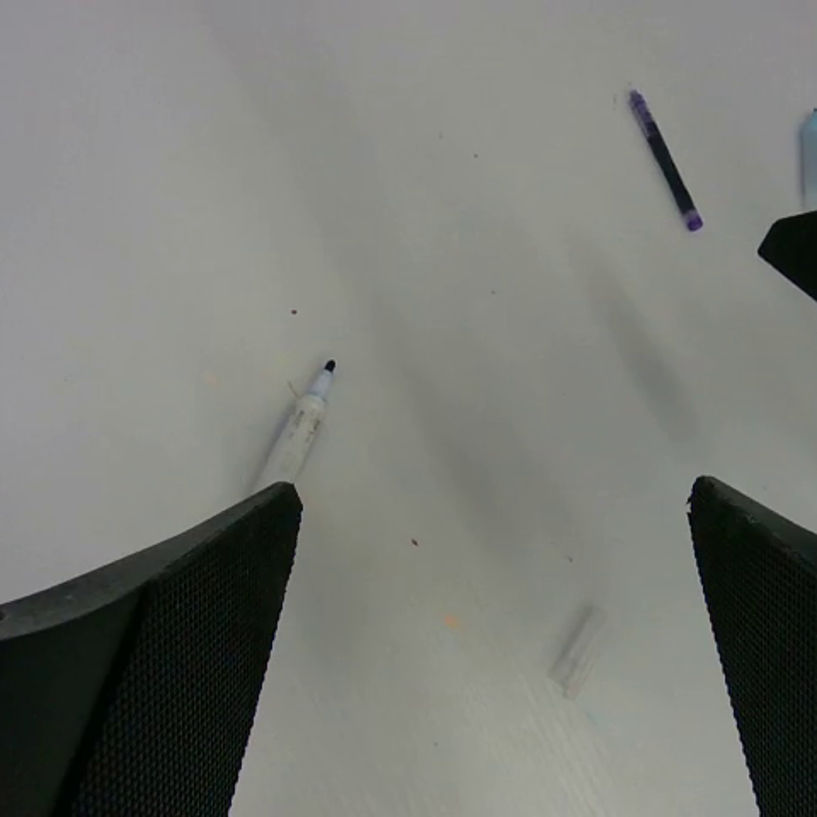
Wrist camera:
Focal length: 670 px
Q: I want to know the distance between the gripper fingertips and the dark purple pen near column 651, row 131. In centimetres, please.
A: About 39.8 cm from the dark purple pen near column 651, row 131.
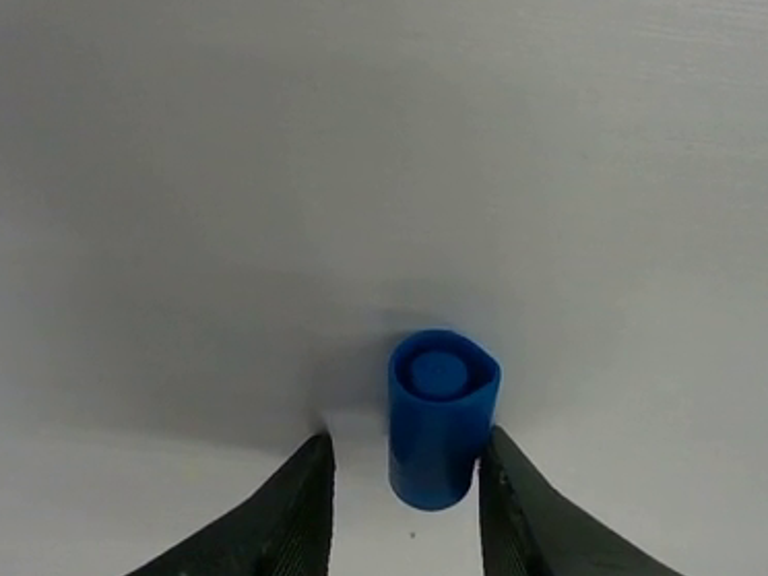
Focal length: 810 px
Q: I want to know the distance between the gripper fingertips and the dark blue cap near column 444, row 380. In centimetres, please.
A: About 2.9 cm from the dark blue cap near column 444, row 380.
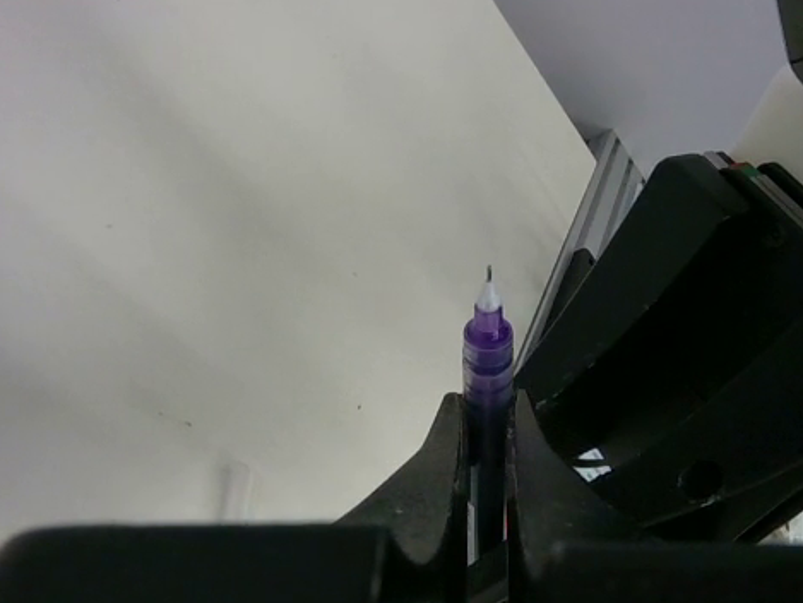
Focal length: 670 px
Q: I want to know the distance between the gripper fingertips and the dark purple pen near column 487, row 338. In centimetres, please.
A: About 3.3 cm from the dark purple pen near column 487, row 338.
